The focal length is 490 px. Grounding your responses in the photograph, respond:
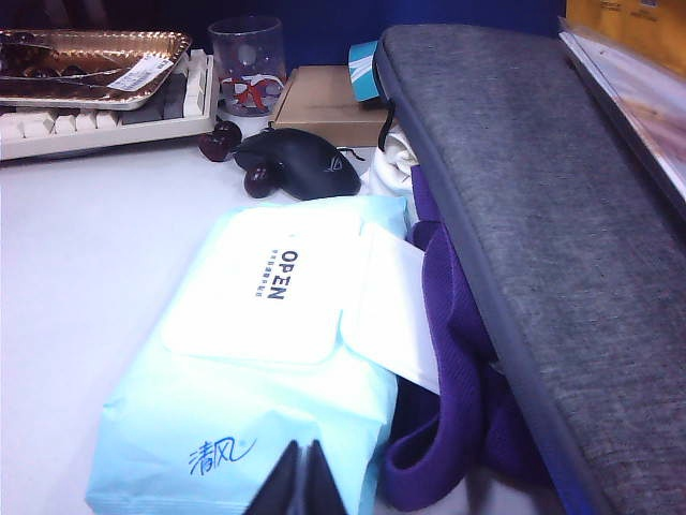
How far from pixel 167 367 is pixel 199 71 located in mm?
407

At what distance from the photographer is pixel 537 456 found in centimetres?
19.8

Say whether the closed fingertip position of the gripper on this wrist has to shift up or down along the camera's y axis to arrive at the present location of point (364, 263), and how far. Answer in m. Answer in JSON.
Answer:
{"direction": "up", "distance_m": 0.033}

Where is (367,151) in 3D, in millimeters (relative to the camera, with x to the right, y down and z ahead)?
(17, -101, 472)

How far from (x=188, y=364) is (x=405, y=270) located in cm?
11.8

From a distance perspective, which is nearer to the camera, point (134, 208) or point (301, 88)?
point (134, 208)

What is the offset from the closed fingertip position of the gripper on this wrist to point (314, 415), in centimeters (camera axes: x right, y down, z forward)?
(-0.4, 2.2, 8.5)

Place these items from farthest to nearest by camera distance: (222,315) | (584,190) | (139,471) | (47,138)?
(47,138) → (584,190) → (222,315) → (139,471)

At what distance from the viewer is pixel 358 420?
181 mm

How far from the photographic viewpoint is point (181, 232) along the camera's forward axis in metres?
0.38

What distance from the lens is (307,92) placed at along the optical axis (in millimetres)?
534

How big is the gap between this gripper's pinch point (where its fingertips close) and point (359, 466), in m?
0.08

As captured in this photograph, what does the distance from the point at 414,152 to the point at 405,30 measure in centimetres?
14.8

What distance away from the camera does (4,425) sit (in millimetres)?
248

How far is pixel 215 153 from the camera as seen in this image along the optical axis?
18.35 inches

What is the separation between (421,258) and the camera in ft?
0.90

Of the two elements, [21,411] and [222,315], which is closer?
[222,315]

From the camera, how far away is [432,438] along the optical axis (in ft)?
0.65

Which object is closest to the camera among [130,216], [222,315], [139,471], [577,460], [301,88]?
[577,460]

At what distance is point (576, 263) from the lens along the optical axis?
20.8 cm

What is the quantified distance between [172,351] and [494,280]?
0.14m

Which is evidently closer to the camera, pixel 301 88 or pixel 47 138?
pixel 47 138

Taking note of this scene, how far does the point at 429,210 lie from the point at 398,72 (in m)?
0.12

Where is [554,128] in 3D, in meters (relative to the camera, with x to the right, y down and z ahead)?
(0.119, -0.074, 0.285)

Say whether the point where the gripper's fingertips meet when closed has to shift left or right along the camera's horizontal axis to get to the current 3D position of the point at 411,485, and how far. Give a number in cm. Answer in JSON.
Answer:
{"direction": "right", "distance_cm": 3.2}

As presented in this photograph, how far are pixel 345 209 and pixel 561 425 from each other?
0.17 metres

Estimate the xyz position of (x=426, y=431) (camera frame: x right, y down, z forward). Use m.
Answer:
(0.031, 0.071, 0.198)
